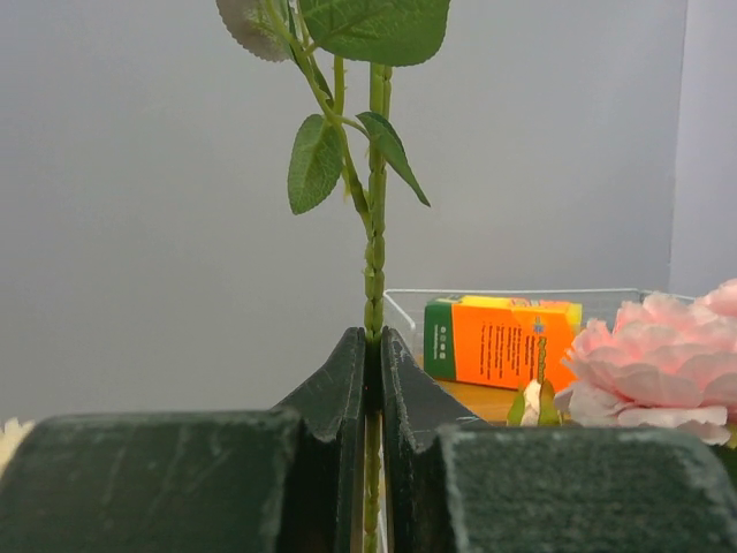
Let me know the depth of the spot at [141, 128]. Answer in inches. 18.9 in
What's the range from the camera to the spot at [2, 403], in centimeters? 48.1 cm
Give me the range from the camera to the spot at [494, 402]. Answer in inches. 13.5 in
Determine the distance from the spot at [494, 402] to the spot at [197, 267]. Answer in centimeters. 34.6 cm
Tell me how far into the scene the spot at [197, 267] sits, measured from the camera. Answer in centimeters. 50.1 cm
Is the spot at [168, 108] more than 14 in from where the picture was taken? Yes
